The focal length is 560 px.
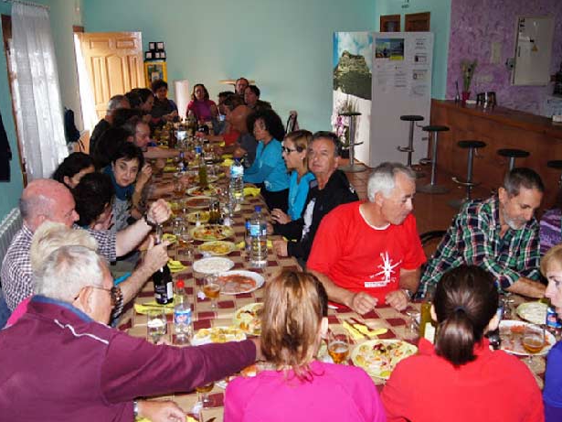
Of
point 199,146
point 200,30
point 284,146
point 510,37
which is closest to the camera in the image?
point 284,146

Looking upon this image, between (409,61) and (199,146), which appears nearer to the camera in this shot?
(199,146)

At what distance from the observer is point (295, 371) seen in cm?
152

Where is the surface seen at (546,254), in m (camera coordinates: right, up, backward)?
(0.95, -0.16, -1.99)

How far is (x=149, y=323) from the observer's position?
7.88ft

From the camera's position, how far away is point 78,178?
12.3ft

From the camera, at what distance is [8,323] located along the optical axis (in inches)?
82.2

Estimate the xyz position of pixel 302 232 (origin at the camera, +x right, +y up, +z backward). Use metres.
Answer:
(0.15, -0.15, -3.80)

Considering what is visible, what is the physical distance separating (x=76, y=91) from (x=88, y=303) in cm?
793

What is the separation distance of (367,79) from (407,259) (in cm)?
688

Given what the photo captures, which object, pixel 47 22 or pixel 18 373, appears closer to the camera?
pixel 18 373

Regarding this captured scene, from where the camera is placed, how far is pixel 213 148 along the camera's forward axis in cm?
680

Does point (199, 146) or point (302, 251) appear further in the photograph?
point (199, 146)

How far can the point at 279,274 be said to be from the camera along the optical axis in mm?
1662

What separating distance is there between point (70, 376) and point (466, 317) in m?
1.13

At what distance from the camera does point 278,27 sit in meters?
11.2

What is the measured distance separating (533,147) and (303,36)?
5858 mm

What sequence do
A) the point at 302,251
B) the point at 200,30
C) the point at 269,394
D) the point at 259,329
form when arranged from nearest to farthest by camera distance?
the point at 269,394, the point at 259,329, the point at 302,251, the point at 200,30

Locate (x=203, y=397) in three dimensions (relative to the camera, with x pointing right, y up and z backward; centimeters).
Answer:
(-27, -65, -197)

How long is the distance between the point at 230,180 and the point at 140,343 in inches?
126

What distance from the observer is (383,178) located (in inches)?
108

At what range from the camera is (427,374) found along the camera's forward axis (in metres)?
1.64

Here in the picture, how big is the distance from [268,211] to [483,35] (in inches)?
242
